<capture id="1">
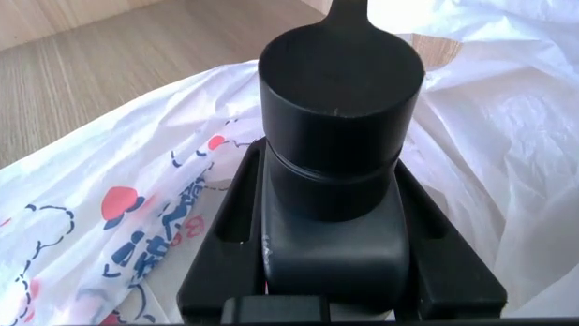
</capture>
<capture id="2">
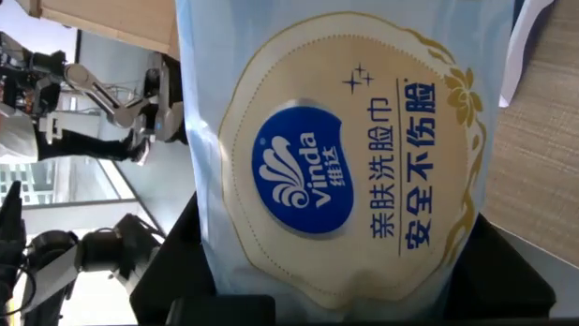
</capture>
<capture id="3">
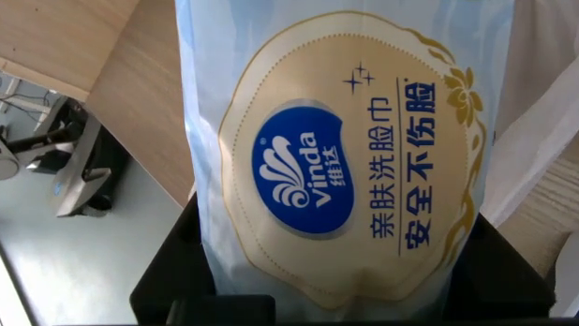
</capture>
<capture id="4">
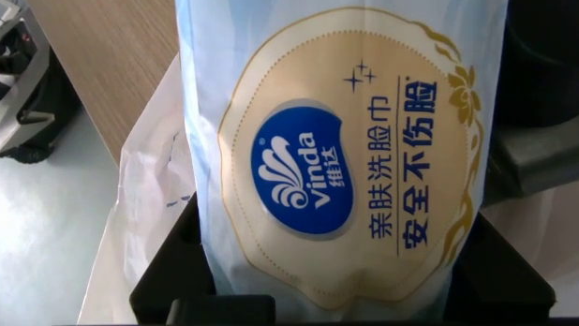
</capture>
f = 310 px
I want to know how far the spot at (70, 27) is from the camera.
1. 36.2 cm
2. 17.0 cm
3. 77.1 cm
1.
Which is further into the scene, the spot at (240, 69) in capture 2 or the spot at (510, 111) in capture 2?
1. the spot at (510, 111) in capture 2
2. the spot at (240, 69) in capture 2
1.
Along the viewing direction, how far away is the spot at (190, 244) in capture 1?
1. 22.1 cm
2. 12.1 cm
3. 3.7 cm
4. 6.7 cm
1.
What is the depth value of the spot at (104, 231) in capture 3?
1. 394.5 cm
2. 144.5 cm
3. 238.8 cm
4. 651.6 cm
2.
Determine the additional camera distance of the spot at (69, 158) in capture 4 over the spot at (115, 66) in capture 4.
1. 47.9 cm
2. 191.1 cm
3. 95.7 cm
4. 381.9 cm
3.
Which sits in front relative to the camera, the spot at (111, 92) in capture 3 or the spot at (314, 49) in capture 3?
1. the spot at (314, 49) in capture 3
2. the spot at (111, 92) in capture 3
1.
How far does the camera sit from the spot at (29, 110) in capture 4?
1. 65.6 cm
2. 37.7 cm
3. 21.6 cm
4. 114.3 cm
4.
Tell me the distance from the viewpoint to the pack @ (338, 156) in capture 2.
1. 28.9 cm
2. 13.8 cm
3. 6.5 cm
3.
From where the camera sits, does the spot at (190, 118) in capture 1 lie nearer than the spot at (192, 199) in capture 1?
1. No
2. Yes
2.
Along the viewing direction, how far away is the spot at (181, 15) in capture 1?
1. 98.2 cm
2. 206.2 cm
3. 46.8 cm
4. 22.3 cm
3.
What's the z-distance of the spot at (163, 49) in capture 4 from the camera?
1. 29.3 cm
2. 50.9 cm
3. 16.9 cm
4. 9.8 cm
1.
